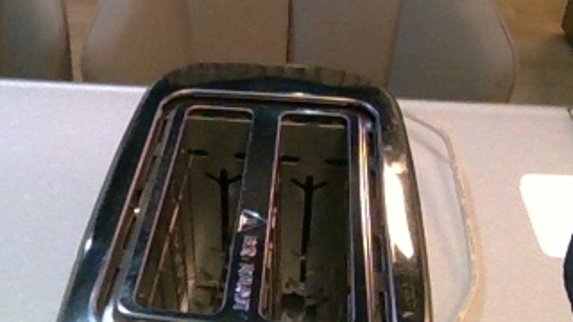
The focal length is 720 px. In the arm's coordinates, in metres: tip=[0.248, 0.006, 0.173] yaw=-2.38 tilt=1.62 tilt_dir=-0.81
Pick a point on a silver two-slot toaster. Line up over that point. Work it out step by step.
Silver two-slot toaster: at (248, 290)
Going straight down, the gripper lands: below the image
Offset right in the image ≈ 0.002 m
Offset up in the image ≈ 0.146 m
Image right, in the arm's axes = (cos(yaw), sin(yaw)) = (cos(-2.38), sin(-2.38)) = (-0.724, -0.690)
Image up, in the arm's axes = (-sin(yaw), cos(yaw)) = (0.690, -0.724)
Move = offset right × image right + offset up × image up = 0.002 × (-0.724, -0.690) + 0.146 × (0.690, -0.724) = (0.099, -0.107) m
Target = tip + move = (0.248, 0.006) + (0.099, -0.107) = (0.347, -0.101) m
Length of the move = √(0.099² + (-0.107)²) = 0.146 m
Lined up to begin with (within 0.02 m)? 0.146 ≥ 0.02, so no
